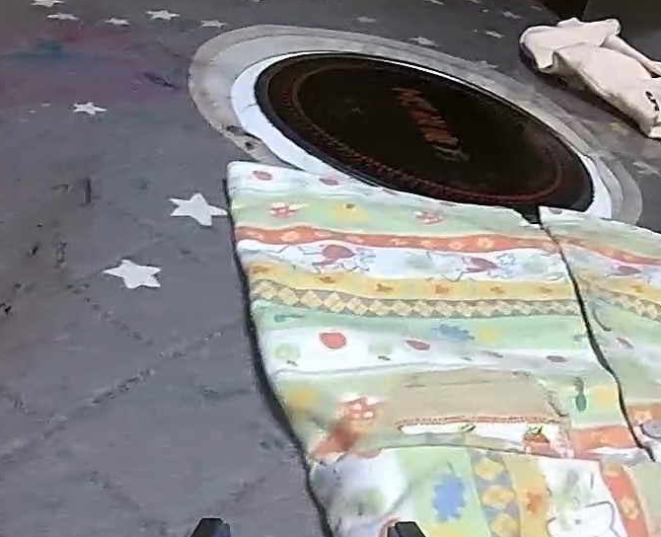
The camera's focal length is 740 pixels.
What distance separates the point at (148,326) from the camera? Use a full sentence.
The estimated depth of the point at (148,326) from the camera is 0.261 m.
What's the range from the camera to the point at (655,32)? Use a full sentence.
From where the picture was taken, the point at (655,32) is about 2.589 m away.
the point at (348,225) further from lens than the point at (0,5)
nope
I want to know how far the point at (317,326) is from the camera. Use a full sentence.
From the lens, the point at (317,326) is about 0.263 m away.
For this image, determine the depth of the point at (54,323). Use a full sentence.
The point at (54,323) has a depth from the camera of 0.251 m.
